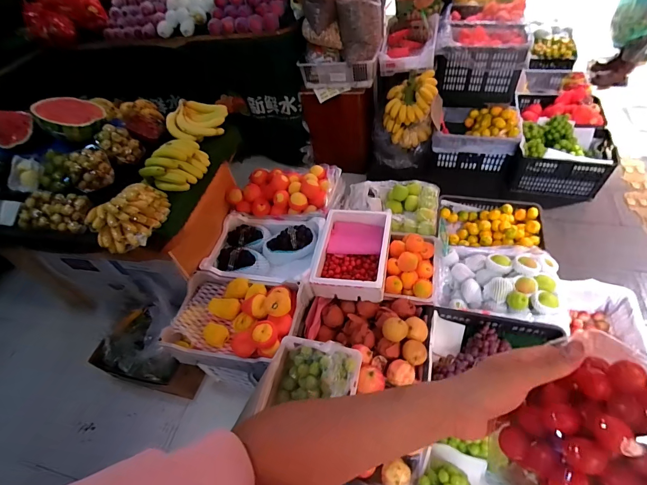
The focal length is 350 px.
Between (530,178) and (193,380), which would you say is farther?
(530,178)

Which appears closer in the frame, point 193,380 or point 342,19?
point 193,380

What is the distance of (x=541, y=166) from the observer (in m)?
2.01

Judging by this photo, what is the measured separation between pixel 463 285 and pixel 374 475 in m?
0.85

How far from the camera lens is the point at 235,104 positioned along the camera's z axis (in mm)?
2686

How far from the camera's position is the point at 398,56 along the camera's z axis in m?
2.21

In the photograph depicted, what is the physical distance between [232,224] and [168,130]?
0.55 m

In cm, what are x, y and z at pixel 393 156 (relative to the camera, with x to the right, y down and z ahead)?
(50.1, -61.5, 248.4)

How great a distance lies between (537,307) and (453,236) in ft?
1.81

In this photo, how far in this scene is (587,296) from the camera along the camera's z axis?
1526 millimetres

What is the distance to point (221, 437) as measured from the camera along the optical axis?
1.062 feet

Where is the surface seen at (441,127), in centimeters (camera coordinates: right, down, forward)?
(79.1, -77.4, 232.4)

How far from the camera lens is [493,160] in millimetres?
2224

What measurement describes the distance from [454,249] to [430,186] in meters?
0.39

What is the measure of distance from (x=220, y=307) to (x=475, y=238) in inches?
50.75

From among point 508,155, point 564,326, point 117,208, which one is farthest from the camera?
point 508,155

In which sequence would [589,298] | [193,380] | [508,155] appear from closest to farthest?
[589,298], [193,380], [508,155]

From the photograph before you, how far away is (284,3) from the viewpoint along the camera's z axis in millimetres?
2152

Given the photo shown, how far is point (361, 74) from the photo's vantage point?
82.40 inches

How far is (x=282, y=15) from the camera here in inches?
85.29

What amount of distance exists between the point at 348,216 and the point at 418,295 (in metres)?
0.50

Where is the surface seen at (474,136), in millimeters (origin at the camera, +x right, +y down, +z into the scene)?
(959, -674, 2206)

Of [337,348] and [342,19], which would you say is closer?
[337,348]
